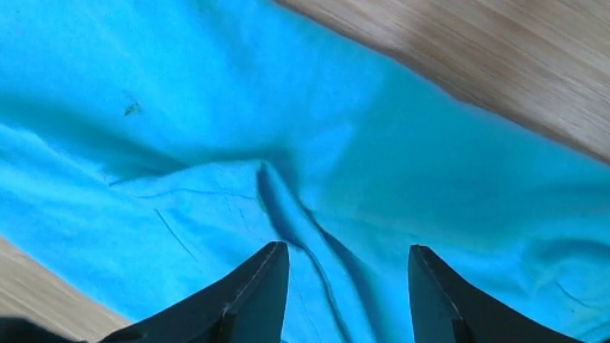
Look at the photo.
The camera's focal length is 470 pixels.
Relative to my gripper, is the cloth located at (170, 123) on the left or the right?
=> Left.
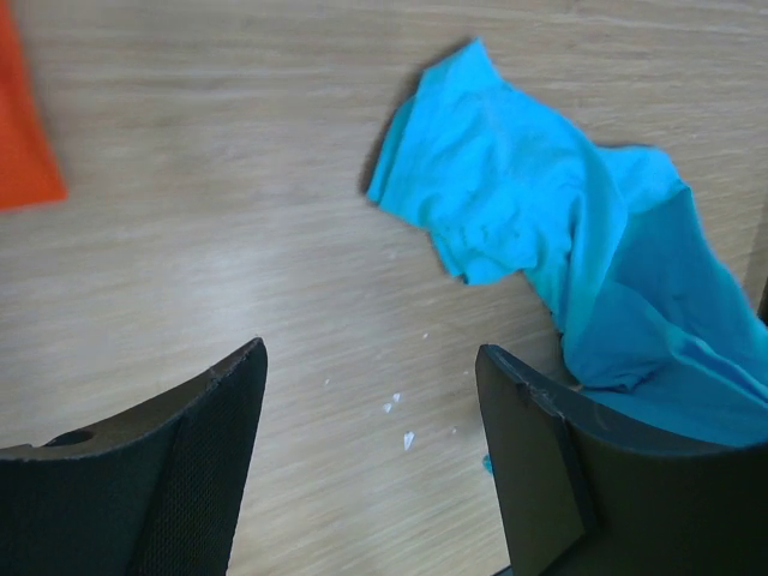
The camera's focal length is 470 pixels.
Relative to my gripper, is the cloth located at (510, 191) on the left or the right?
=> Right.
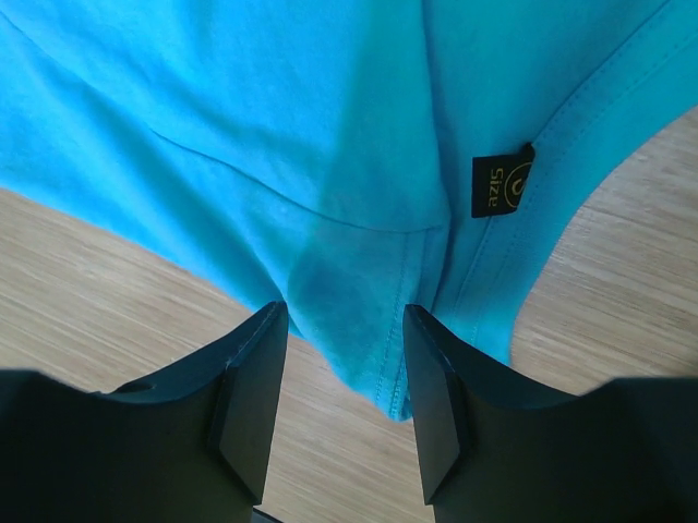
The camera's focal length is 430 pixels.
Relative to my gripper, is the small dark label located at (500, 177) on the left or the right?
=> Right.
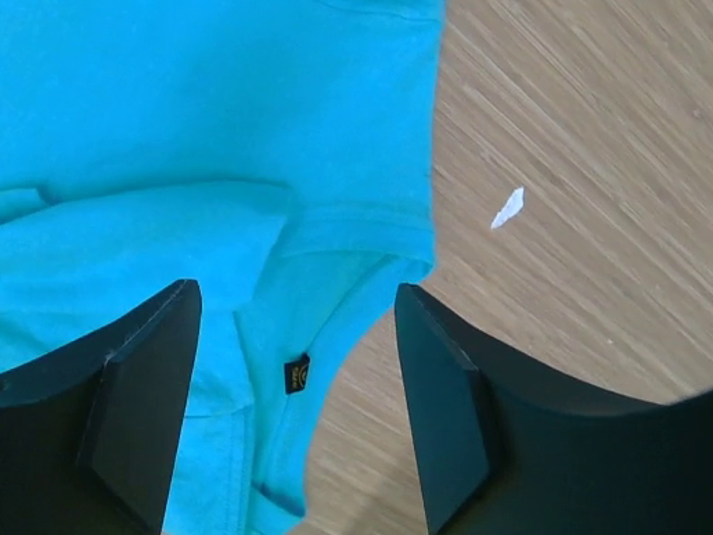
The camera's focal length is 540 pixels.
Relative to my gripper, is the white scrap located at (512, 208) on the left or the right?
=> Right.
